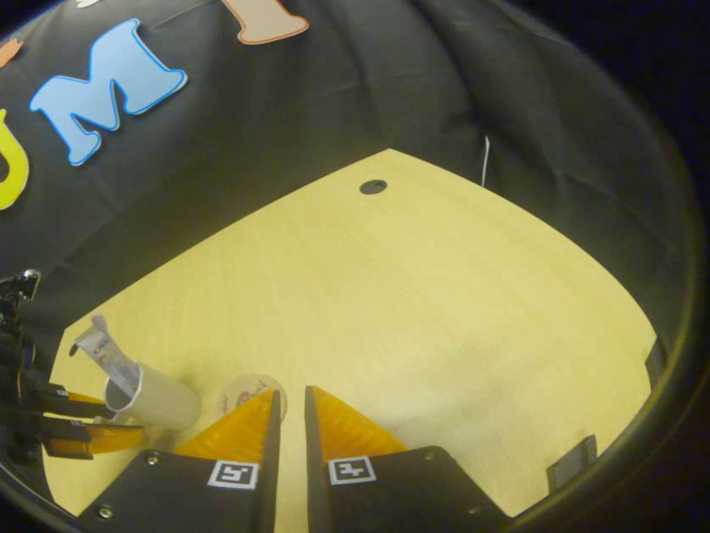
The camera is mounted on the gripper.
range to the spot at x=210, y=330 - 36.1 cm
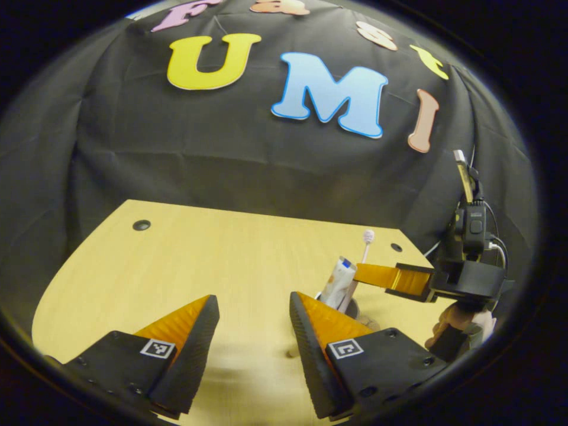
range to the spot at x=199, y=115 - 49.8 cm
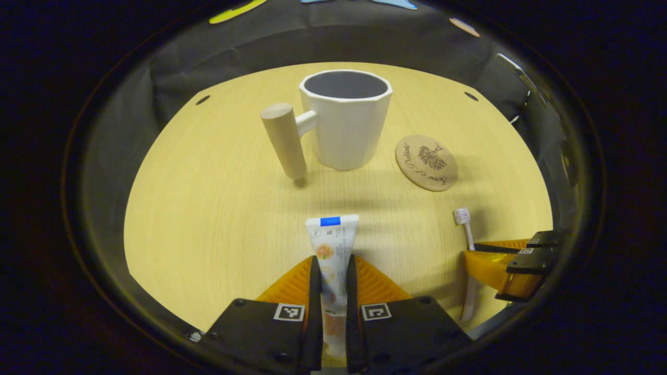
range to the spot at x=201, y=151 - 22.5 cm
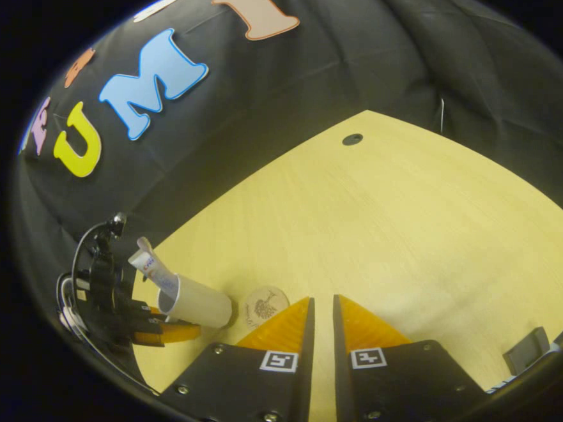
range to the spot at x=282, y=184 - 50.6 cm
